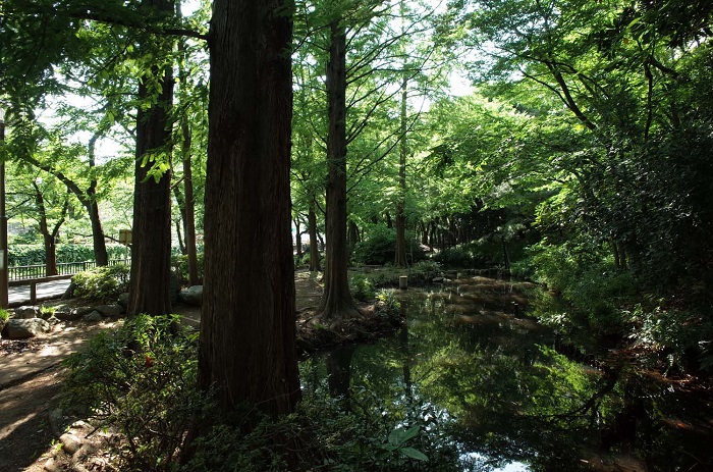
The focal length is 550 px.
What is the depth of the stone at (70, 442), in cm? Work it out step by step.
Endpoints: (60, 443), (81, 443)
Actual size ≈ 15.0 cm
Size in pixels = 81 − 60 = 21 px
Distance from the camera = focal length × actual size / size in pixels = 550 × 15.0 / 21 = 392.9 cm
